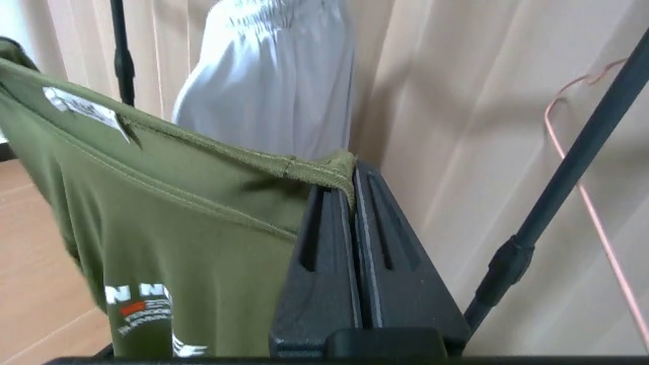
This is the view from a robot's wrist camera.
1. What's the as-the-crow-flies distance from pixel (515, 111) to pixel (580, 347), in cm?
Around 49.7 centimetres, point to point.
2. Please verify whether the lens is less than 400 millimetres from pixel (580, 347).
no
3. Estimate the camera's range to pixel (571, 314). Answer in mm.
Somewhere near 613 millimetres.
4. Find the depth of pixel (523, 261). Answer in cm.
Roughly 34.0 centimetres.
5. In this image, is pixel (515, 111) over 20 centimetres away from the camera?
yes
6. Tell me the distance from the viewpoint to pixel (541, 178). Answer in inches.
The depth is 21.1 inches.
